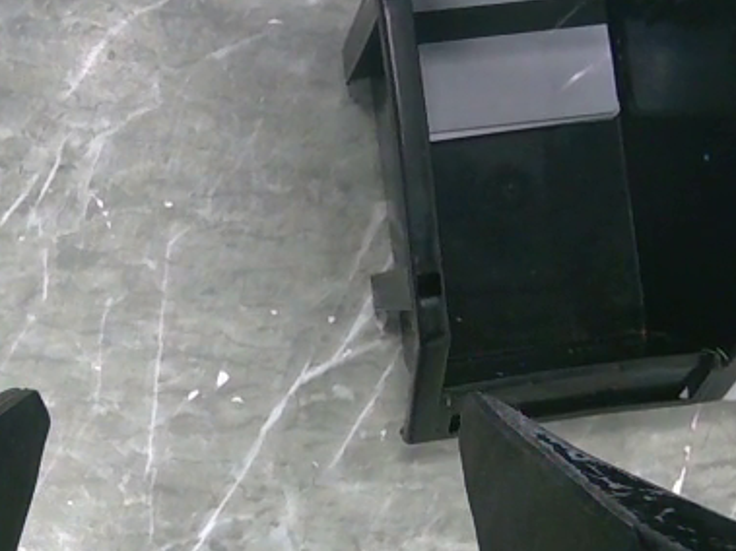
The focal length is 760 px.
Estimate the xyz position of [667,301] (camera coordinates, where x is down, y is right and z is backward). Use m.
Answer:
(0.011, 0.113, -0.304)

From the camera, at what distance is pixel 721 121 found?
264 millimetres

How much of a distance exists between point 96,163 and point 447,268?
14.5cm

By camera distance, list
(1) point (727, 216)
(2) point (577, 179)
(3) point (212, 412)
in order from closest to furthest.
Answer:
(1) point (727, 216)
(3) point (212, 412)
(2) point (577, 179)

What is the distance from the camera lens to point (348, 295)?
30.6 centimetres

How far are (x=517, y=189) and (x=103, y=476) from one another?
0.200 meters

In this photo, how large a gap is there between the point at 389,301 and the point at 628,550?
0.603ft

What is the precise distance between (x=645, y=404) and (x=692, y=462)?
0.058 m

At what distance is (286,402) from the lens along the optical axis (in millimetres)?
299

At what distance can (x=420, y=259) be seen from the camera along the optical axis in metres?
0.230

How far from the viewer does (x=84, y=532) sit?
0.284 meters

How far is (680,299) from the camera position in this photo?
0.294m

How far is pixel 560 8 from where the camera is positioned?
0.318m

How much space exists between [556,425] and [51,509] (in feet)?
0.671

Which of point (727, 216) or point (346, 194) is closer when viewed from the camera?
point (727, 216)

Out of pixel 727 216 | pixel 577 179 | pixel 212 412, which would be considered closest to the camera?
pixel 727 216

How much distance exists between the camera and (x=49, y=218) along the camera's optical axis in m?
0.288

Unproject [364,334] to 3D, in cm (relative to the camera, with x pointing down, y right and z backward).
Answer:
(2.4, -0.2, -30.5)

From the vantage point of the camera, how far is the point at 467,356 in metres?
0.304

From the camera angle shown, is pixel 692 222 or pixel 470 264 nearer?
pixel 692 222

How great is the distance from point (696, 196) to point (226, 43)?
183mm

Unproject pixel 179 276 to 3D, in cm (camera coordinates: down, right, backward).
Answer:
(0.0, -7.5, -29.5)

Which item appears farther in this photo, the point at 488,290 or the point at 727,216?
the point at 488,290
